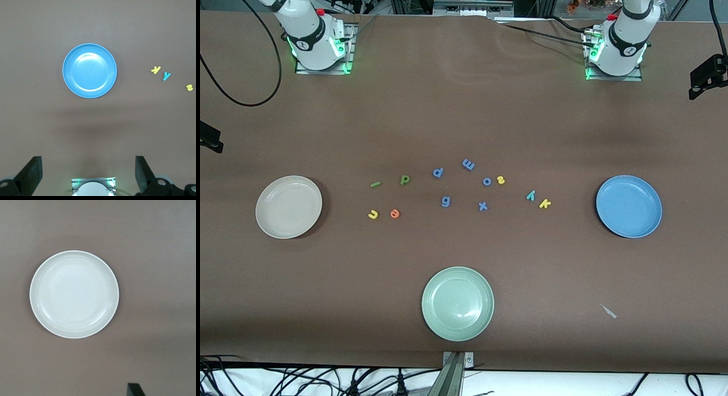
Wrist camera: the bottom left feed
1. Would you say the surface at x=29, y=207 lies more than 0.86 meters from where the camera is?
no
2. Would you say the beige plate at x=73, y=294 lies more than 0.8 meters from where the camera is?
no
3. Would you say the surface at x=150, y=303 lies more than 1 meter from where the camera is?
no
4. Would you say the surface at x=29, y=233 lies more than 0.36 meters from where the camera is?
yes
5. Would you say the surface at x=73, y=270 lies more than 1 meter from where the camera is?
no
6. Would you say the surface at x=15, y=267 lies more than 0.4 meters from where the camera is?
yes
